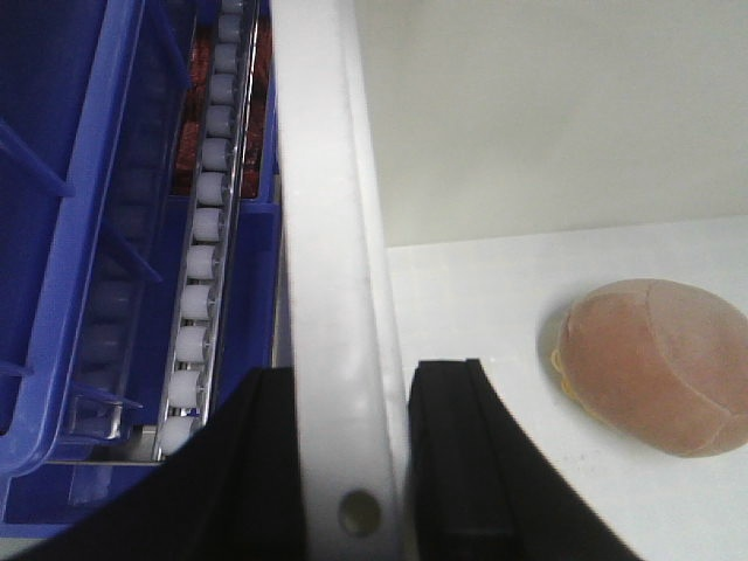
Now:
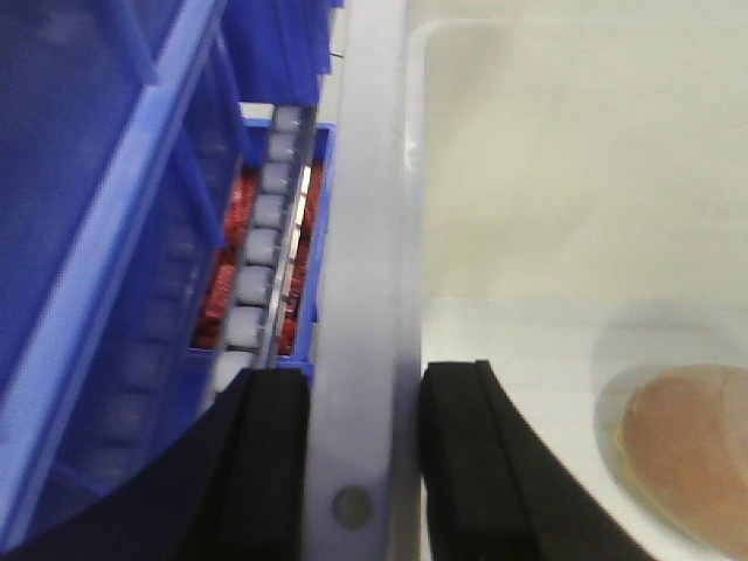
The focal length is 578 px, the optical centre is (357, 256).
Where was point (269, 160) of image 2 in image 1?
[221, 13]
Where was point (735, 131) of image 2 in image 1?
out of view
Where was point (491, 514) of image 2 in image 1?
on the gripper
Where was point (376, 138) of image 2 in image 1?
out of view
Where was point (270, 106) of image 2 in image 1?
out of view
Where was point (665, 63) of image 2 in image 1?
out of view
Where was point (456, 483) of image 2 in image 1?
on the gripper
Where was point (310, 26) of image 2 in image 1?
out of view
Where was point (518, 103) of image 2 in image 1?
out of view
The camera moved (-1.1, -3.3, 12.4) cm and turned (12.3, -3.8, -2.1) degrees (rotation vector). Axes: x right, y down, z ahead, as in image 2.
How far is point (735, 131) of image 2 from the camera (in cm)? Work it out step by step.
Match in image 1: out of view, so can't triangulate
Estimated depth ≈ 23.8 cm
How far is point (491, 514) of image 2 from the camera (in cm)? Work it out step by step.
Match in image 1: it moves with the camera, so can't triangulate
Estimated depth ≈ 7.3 cm
